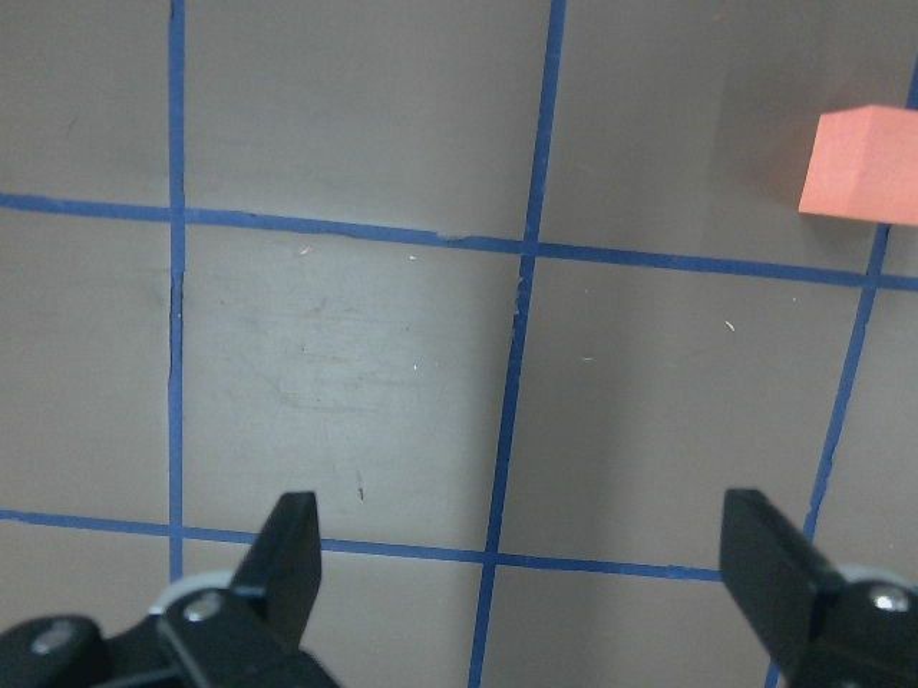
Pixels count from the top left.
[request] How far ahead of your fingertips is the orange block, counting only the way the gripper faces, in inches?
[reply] Around 10.2 in
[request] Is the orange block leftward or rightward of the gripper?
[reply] Right
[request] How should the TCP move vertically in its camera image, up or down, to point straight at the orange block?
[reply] Up
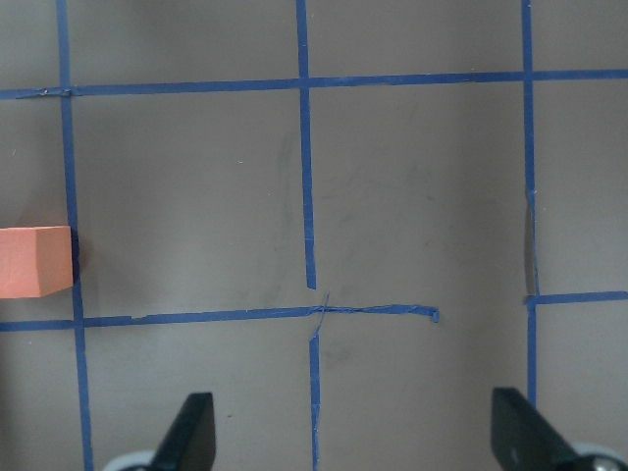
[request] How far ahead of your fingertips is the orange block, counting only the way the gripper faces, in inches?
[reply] Around 9.8 in
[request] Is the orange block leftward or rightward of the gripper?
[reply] Left
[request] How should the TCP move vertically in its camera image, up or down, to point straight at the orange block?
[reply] Up
